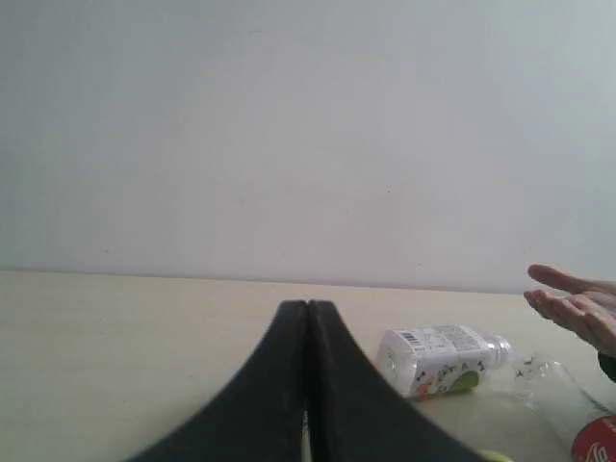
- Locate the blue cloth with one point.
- I don't see the blue cloth anywhere in the frame.
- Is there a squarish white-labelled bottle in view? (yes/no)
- Yes.
